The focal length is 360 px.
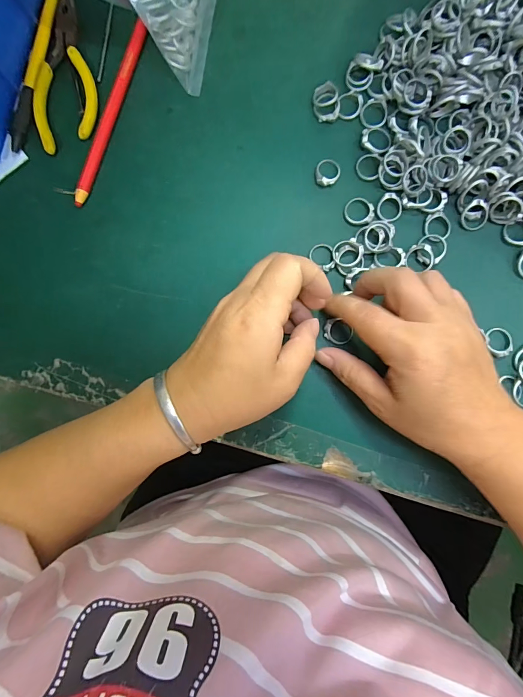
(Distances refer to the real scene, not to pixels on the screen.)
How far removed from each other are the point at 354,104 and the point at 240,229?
13.2cm

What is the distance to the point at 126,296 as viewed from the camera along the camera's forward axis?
268 millimetres

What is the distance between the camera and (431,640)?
7.61 inches

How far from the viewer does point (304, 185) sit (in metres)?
0.276

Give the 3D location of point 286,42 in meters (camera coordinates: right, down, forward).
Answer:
(0.020, -0.241, 0.282)

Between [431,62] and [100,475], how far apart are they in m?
0.362

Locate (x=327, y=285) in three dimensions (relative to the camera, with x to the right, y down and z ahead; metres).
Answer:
(0.041, -0.039, 0.221)

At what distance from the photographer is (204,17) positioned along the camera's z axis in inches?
11.12

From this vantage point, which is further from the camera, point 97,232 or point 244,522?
point 97,232

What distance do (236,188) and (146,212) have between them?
71mm

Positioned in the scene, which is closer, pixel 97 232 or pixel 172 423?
pixel 172 423

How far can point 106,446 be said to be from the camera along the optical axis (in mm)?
201

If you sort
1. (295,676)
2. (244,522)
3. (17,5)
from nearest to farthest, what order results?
(295,676) < (244,522) < (17,5)

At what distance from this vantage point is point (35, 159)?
0.907 ft

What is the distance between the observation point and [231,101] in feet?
0.920

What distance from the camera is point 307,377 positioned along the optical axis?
0.872 feet

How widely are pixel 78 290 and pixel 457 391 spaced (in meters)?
0.266

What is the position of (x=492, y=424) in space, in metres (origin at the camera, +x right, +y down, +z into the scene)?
(0.132, 0.044, 0.204)

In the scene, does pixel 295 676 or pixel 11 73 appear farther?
pixel 11 73

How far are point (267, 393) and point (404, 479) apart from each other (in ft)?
0.452

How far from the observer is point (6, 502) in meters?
0.199

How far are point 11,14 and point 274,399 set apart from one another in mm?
332

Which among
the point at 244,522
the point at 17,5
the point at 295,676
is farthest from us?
the point at 17,5
